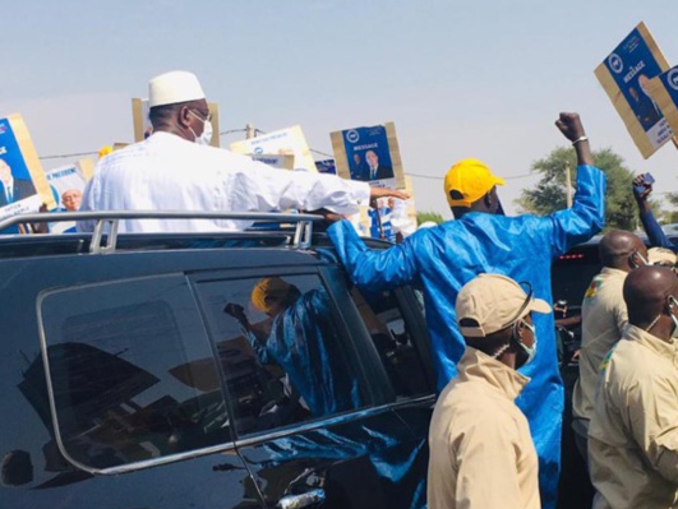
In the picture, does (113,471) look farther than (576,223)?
No

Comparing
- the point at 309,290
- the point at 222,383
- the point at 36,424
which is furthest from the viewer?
the point at 309,290

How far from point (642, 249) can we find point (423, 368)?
1.97 m

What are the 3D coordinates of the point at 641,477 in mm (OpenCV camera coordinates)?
(1125, 831, 4033)

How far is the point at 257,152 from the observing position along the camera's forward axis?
32.0 ft

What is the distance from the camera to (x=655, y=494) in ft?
13.3

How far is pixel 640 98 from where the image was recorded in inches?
338

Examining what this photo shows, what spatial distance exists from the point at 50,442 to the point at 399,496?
54.8 inches

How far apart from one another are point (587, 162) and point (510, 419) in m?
2.01

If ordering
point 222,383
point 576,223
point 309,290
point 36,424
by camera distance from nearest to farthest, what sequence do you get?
point 36,424
point 222,383
point 309,290
point 576,223

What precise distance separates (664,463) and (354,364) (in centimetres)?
118

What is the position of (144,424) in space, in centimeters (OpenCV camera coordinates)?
(-51, 45, 287)

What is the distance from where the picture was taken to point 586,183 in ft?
15.0

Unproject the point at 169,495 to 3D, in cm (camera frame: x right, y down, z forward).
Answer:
(-43, 61, 276)

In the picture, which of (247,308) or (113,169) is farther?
(113,169)

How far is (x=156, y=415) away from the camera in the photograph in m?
2.91

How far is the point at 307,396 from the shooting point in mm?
3536

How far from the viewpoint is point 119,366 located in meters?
2.87

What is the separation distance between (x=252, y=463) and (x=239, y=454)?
5 cm

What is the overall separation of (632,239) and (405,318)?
6.18 feet

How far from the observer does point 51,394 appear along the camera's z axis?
2644mm

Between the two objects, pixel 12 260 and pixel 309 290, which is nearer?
pixel 12 260

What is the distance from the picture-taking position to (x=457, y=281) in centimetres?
423
